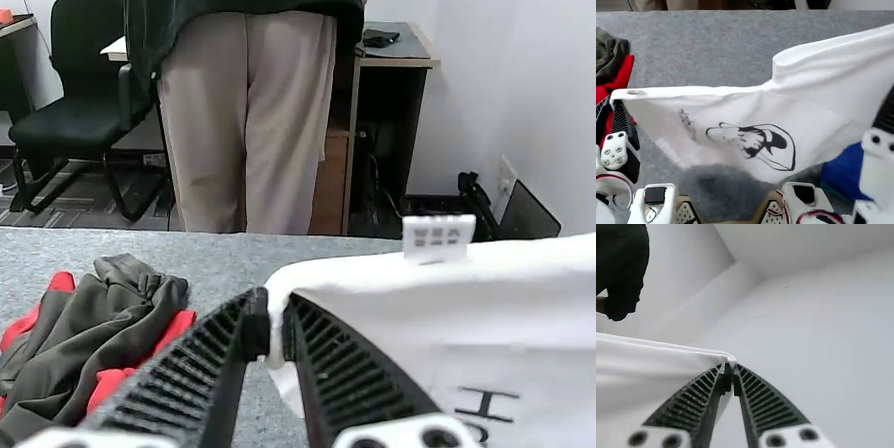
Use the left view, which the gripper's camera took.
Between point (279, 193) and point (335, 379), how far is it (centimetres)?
The distance is about 87.4cm.

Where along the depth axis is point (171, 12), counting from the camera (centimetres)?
Depth: 73.6cm.

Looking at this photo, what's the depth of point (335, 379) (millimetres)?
About 93mm.

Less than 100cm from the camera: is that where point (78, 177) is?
no

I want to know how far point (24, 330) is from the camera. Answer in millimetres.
It's about 512mm away.

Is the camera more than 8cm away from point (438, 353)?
yes

